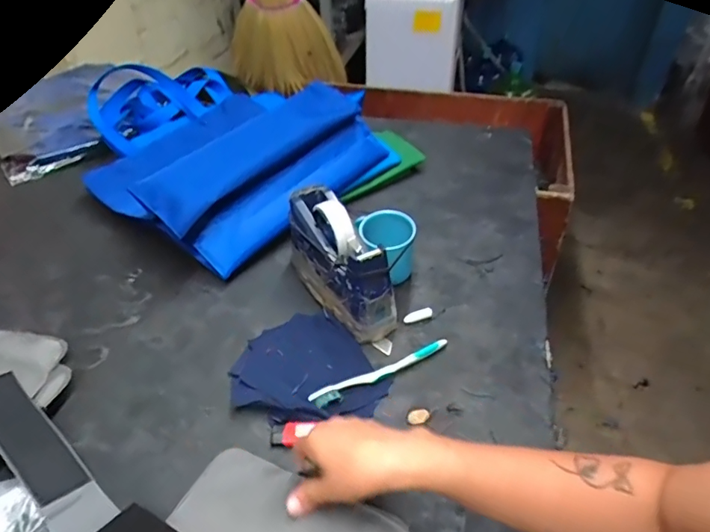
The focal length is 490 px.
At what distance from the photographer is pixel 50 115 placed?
3.410ft

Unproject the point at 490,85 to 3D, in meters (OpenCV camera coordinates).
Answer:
(0.739, -0.984, 2.694)

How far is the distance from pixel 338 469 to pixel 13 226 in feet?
2.345

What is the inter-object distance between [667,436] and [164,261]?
4.695 feet

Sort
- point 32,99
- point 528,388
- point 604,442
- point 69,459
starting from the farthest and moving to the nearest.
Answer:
1. point 604,442
2. point 32,99
3. point 528,388
4. point 69,459

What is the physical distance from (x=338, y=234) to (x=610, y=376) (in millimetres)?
1249

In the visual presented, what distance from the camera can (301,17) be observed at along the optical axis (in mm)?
1596

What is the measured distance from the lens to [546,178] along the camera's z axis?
4.562 feet

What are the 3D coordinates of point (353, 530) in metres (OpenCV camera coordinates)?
(-0.001, 0.220, 0.410)

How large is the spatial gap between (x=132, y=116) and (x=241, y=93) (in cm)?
22.8

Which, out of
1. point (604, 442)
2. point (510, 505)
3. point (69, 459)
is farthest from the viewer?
point (604, 442)

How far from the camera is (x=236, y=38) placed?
5.699ft

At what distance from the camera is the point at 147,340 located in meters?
0.625

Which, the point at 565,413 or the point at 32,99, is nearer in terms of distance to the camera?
the point at 32,99

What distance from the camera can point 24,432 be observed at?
486mm

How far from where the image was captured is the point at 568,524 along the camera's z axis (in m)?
0.355

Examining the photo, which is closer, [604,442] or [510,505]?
[510,505]

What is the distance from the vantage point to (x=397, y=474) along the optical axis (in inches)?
14.55

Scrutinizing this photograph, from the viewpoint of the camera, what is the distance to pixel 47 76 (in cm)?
120.9

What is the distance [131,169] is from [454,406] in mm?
686

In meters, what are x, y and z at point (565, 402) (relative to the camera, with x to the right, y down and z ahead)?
(0.612, 0.397, 1.437)

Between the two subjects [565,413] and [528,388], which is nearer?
[528,388]

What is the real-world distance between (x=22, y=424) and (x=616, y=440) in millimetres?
1430
